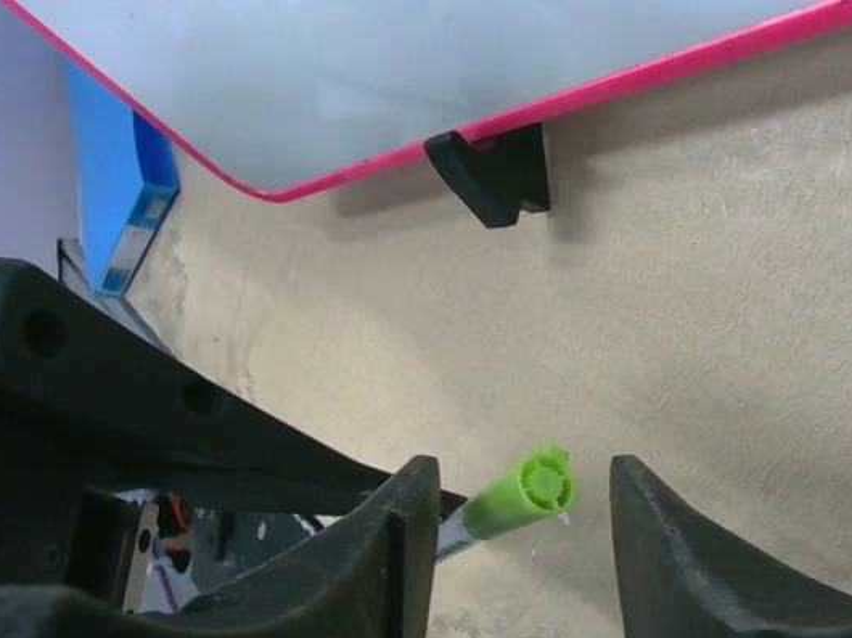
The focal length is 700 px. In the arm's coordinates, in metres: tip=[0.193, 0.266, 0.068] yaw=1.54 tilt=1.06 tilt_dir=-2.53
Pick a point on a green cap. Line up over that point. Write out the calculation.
Green cap: at (531, 494)
Where the gripper would land: (687, 434)
Error right in the image ≈ 0.016 m (measured parallel to the ground, though from here the point appears left of the landing spot)
Error up in the image ≈ -0.001 m
Image right, in the arm's axes = (cos(yaw), sin(yaw)) = (cos(1.54), sin(1.54)) = (0.031, 1.000)
Image up, in the arm's axes = (-sin(yaw), cos(yaw)) = (-1.000, 0.031)
Move = error right × image right + error up × image up = 0.016 × (0.031, 1.000) + (-0.001) × (-1.000, 0.031) = (0.001, 0.016) m
Goal = tip + move = (0.193, 0.266) + (0.001, 0.016) = (0.194, 0.282) m
Distance to move = √(0.001² + 0.016²) = 0.016 m
Lined up already (within 0.02 m)? 0.016 < 0.02, so yes
